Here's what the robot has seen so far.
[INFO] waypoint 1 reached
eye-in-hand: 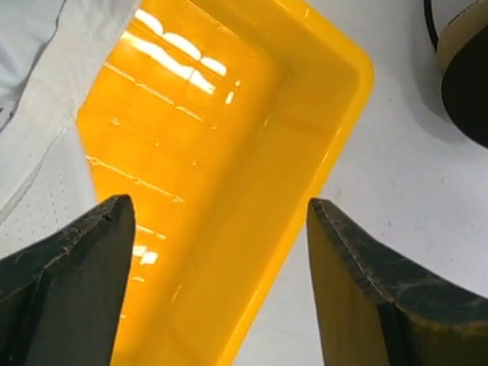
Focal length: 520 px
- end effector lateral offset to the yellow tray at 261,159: 2 cm right
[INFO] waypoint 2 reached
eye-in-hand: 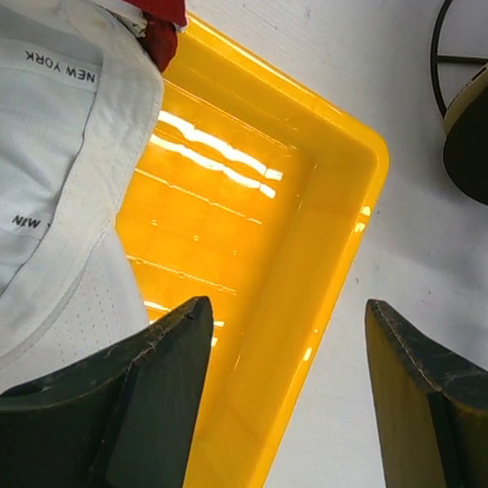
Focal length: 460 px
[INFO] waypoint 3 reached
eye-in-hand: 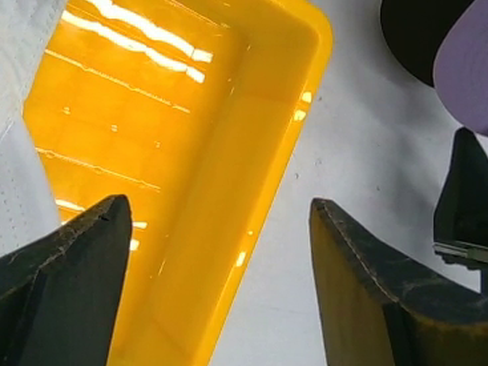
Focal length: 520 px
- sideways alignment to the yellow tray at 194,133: 2 cm left
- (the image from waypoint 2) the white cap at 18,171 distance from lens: 22 cm
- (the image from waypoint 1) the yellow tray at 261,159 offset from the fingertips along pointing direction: 12 cm
